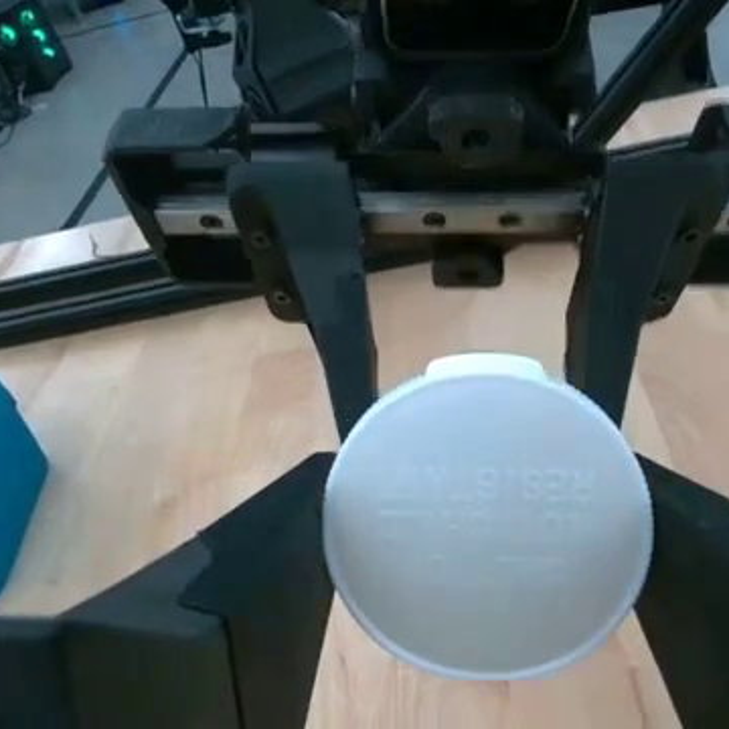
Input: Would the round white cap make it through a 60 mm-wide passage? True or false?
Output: true
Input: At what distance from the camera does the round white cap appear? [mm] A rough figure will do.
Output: 85 mm
